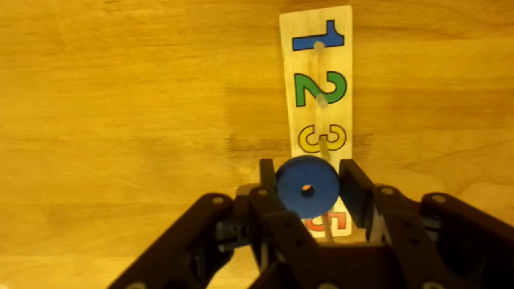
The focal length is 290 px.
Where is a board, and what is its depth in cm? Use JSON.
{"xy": [316, 37], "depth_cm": 22.9}
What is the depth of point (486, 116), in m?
0.249
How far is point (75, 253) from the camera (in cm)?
34.6
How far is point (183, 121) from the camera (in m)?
0.270
